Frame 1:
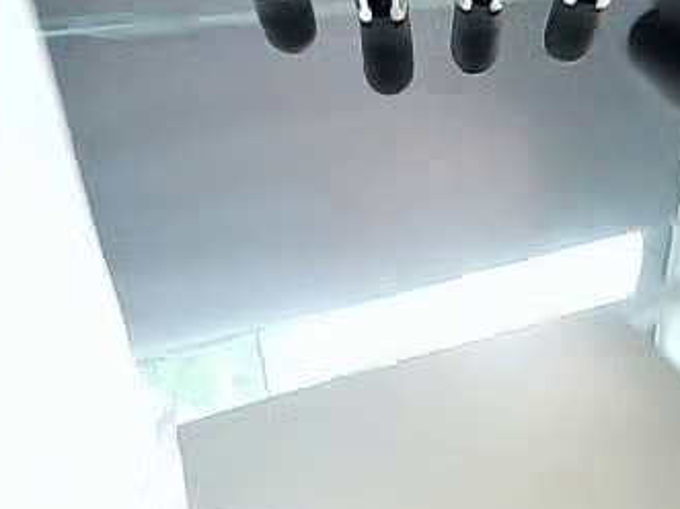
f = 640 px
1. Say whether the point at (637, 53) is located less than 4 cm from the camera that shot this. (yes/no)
No
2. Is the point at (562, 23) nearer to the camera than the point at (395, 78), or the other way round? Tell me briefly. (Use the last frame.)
The point at (562, 23) is closer to the camera.
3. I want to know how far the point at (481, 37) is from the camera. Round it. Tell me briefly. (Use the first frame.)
20 cm or so.
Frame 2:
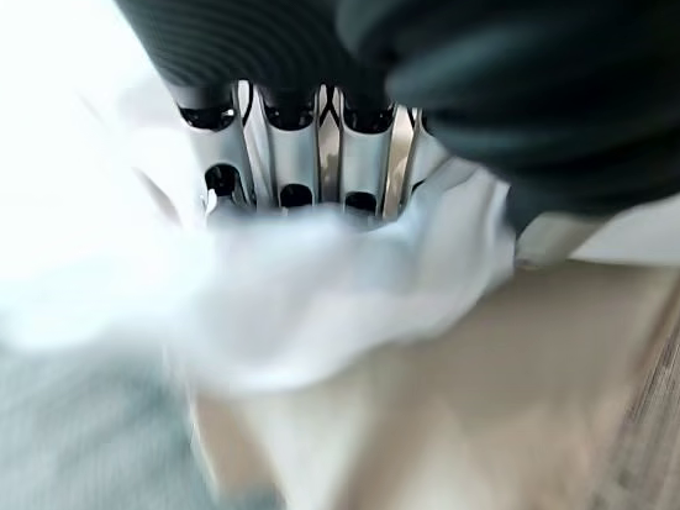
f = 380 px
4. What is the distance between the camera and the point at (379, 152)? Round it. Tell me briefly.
12 cm.
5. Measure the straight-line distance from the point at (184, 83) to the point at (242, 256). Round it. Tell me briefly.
About 5 cm apart.
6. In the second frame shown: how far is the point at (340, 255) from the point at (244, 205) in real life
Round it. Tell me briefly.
About 4 cm, straight-line.
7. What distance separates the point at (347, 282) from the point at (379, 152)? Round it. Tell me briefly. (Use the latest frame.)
Around 4 cm.
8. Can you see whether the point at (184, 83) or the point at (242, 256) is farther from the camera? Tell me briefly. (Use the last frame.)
The point at (242, 256) is more distant.
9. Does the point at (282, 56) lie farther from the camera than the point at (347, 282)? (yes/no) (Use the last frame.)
No
